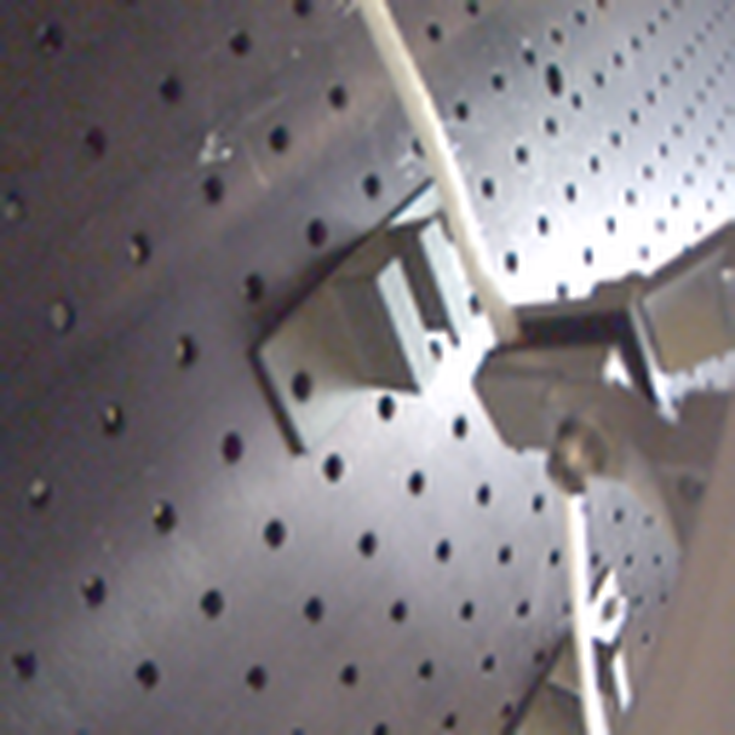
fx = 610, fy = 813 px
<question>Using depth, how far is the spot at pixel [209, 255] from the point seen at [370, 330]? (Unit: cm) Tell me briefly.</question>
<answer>They're about 4.9 cm apart.</answer>
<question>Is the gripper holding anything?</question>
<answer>I can't clearly see the gripper holding anything in this view.</answer>
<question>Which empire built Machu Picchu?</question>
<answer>The Inca Empire</answer>
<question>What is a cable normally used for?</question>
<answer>Carrying power or signals</answer>
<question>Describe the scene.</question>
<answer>A dark grey metal surface covered in a regular grid of round holes fills most of the view, with bright glare toward the upper right. An angular metal bracket sits near the middle, with more metal hardware to its right. A pale cable runs down from the top, and another pale strand runs to the bottom edge.</answer>
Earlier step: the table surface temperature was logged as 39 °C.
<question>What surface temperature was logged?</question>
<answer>39 °C</answer>
